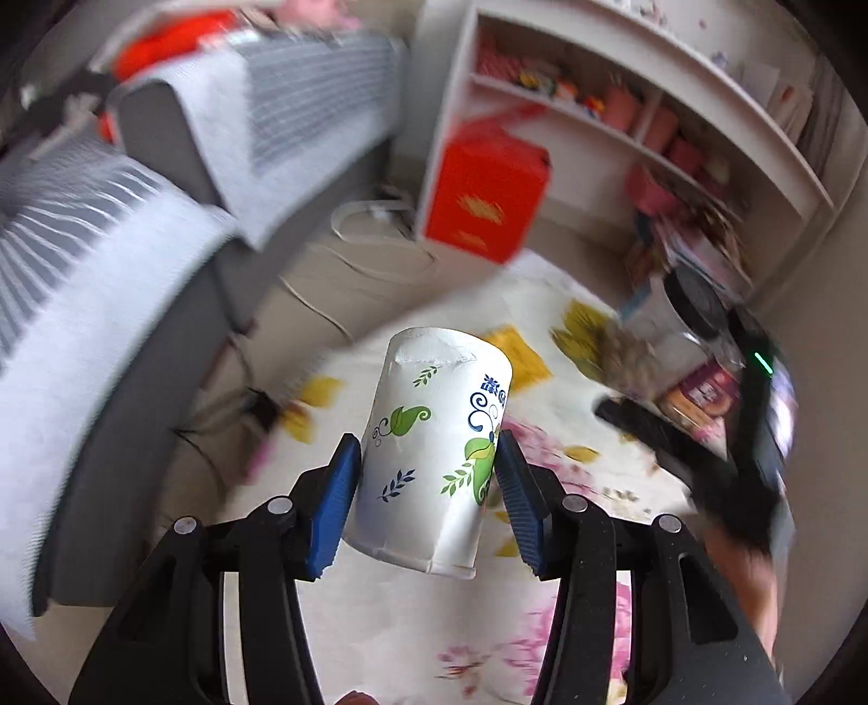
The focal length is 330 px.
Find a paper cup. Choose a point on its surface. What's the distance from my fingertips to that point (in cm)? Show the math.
Where the fingertips would meet: at (427, 445), depth ≈ 13.1 cm
Paper cup: at (429, 441), depth ≈ 9.7 cm
Forward = object depth − fingertip depth = 9.7 − 13.1 = -3.4 cm
Right of the fingertips ≈ 0.1 cm
Down from the fingertips ≈ -1.0 cm
Distance = √(forward² + right² + down²) = √((-3.4)² + 0.1² + (-1.0)²) = 3.5 cm
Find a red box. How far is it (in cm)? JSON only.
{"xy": [492, 182], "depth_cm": 71.0}
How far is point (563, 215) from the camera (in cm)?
107.8
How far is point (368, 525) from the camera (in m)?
0.090
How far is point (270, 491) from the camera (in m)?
0.244
